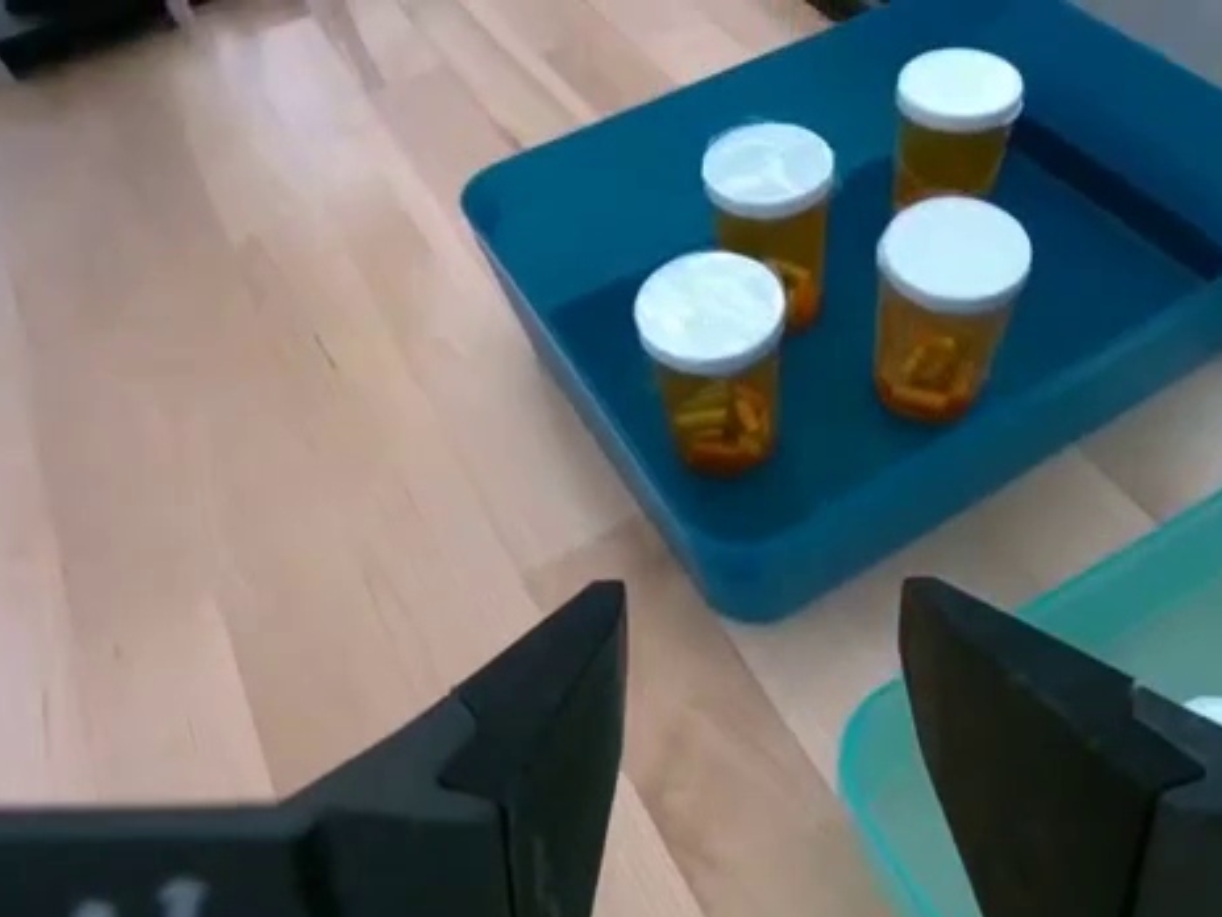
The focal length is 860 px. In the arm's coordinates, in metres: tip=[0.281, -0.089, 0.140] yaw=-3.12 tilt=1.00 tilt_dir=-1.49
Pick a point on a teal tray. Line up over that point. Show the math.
Teal tray: at (1218, 610)
Spot straight below the gripper: (796, 879)
Gap right in the image ≈ 0.135 m
Gap up in the image ≈ 0.074 m
Image right, in the arm's axes = (cos(yaw), sin(yaw)) = (cos(-3.12), sin(-3.12)) = (-1.000, -0.022)
Image up, in the arm's axes = (-sin(yaw), cos(yaw)) = (0.022, -1.000)
Move = gap right * image right + gap up * image up = 0.135 * (-1.000, -0.022) + 0.074 * (0.022, -1.000) = (-0.133, -0.077) m
New position = tip + move = (0.281, -0.089) + (-0.133, -0.077) = (0.148, -0.166) m
Length of the move = sqrt((-0.133)^2 + (-0.077)^2) = 0.154 m
Lined up to begin with (within 0.02 m)? 0.154 >= 0.02, so no
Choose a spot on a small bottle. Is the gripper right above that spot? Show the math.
Small bottle: at (954, 254)
Spot straight below the gripper: (796, 879)
Gap right in the image ≈ 0.059 m
Gap up in the image ≈ 0.161 m
Image right, in the arm's axes = (cos(yaw), sin(yaw)) = (cos(-3.12), sin(-3.12)) = (-1.000, -0.022)
Image up, in the arm's axes = (-sin(yaw), cos(yaw)) = (0.022, -1.000)
Move = gap right * image right + gap up * image up = 0.059 * (-1.000, -0.022) + 0.161 * (0.022, -1.000) = (-0.055, -0.162) m
New position = tip + move = (0.281, -0.089) + (-0.055, -0.162) = (0.226, -0.251) m
Length of the move = sqrt((-0.055)^2 + (-0.162)^2) = 0.171 m
Lined up (within 0.02 m)? 0.171 >= 0.02, so no
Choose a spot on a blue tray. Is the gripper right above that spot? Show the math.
Blue tray: at (1178, 198)
Spot straight below the gripper: (796, 879)
Gap right in the image ≈ 0.165 m
Gap up in the image ≈ 0.235 m
Image right, in the arm's axes = (cos(yaw), sin(yaw)) = (cos(-3.12), sin(-3.12)) = (-1.000, -0.022)
Image up, in the arm's axes = (-sin(yaw), cos(yaw)) = (0.022, -1.000)
Move = gap right * image right + gap up * image up = 0.165 * (-1.000, -0.022) + 0.235 * (0.022, -1.000) = (-0.160, -0.239) m
New position = tip + move = (0.281, -0.089) + (-0.160, -0.239) = (0.121, -0.328) m
Length of the move = sqrt((-0.160)^2 + (-0.239)^2) = 0.288 m
Lined up (within 0.02 m)? 0.288 >= 0.02, so no
